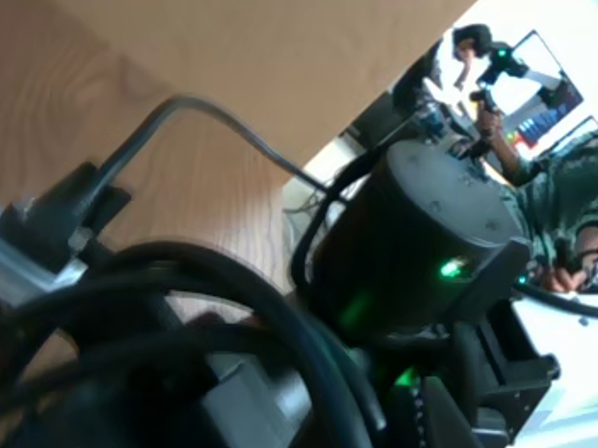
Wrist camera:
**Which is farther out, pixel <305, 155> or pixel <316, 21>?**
pixel <305, 155>

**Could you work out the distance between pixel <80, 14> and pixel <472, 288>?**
approximately 68.3cm

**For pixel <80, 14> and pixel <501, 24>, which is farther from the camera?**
pixel <501, 24>

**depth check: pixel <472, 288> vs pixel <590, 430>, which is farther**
pixel <590, 430>

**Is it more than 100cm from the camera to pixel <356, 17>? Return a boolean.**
false

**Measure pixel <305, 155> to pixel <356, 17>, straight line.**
approximately 22.7cm

